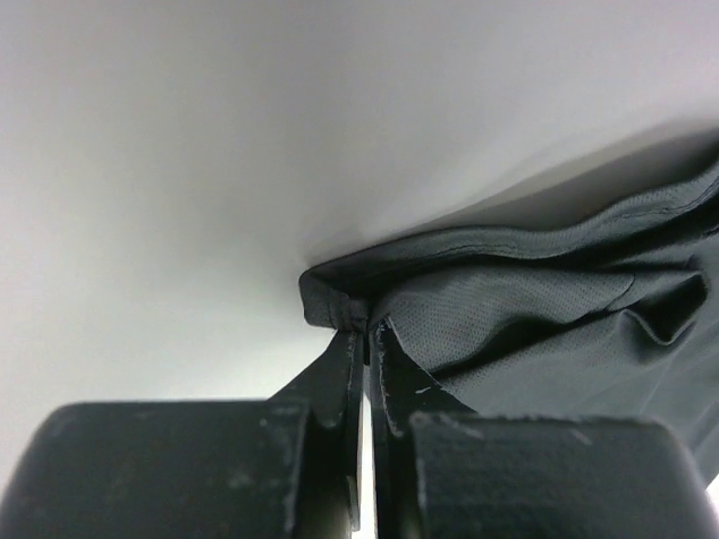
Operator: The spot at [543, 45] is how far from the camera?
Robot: 0.102 m
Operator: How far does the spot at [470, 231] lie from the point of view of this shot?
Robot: 0.132 m
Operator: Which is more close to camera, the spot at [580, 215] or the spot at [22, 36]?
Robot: the spot at [22, 36]
